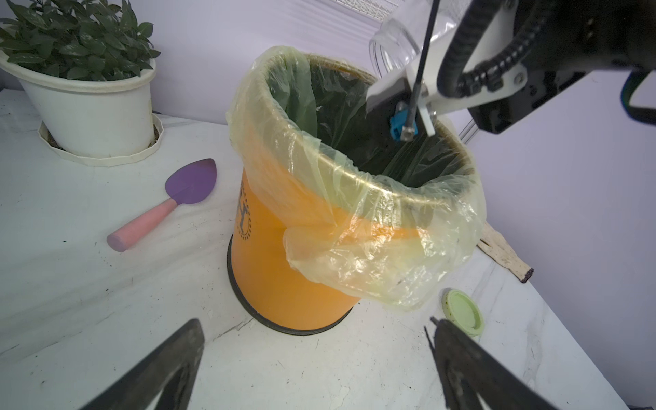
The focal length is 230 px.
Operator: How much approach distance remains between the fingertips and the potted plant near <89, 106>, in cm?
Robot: 26.7
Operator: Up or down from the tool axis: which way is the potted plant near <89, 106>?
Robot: up
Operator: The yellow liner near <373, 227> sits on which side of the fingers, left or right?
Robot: right
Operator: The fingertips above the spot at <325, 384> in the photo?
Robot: Yes
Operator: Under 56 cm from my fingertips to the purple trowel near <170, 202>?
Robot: Yes
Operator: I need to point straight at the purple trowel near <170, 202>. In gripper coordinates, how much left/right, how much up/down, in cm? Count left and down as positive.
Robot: +24.1, +7.7
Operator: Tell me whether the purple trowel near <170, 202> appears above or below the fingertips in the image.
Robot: Above
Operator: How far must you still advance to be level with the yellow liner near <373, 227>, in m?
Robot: 0.060
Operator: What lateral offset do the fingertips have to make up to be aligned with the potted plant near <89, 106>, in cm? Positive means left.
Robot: +31.3
